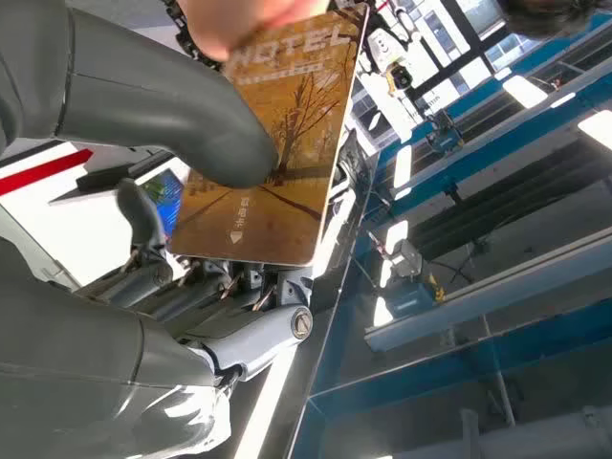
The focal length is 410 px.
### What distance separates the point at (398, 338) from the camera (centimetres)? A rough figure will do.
260

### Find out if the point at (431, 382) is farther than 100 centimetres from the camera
Yes

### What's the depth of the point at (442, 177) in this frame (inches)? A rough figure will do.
177

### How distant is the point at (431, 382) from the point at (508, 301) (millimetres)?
614

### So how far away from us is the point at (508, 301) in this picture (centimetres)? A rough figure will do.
235

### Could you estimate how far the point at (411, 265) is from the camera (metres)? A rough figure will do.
2.27

